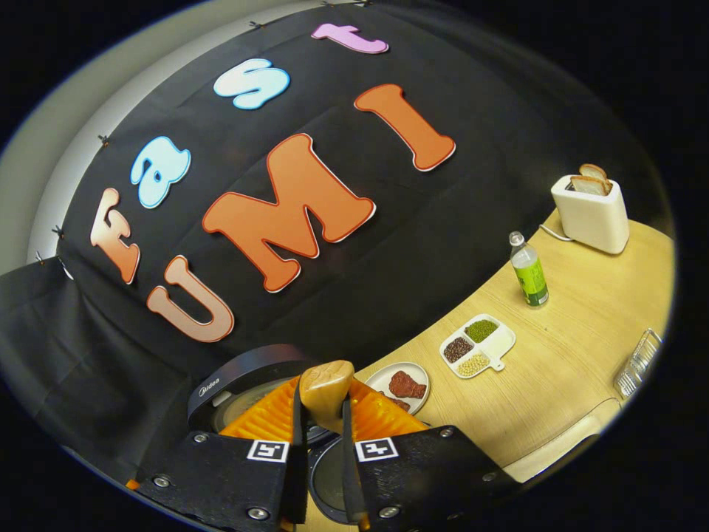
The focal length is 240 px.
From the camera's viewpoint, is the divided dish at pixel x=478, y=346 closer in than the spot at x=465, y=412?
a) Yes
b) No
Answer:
b
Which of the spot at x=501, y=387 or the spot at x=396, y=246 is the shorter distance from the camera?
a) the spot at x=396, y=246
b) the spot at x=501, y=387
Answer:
b
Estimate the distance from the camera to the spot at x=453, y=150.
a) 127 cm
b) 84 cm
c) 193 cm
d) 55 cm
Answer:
d
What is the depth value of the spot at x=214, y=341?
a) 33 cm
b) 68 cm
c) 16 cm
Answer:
b
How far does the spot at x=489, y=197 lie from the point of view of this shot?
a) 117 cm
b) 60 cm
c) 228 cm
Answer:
b
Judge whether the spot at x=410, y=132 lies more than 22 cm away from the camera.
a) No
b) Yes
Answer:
b
